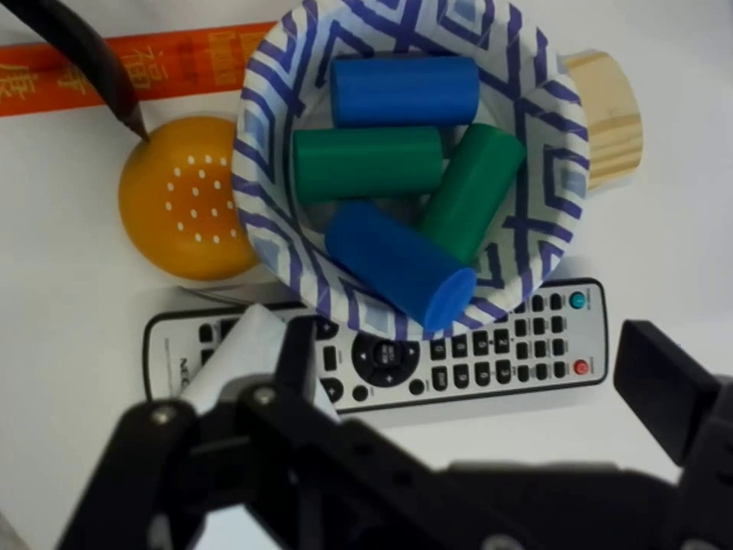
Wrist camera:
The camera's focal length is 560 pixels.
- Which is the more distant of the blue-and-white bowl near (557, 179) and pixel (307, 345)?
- The blue-and-white bowl near (557, 179).
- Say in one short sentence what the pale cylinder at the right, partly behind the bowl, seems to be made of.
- It seems to be made of wood.
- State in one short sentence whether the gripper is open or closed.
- The gripper is open.
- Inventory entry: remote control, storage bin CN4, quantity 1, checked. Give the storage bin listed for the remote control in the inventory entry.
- Bin CN4
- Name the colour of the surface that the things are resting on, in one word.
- White
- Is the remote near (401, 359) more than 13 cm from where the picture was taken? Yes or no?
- Yes.
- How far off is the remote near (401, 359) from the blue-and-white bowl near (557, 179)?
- Approx. 10.0 cm.
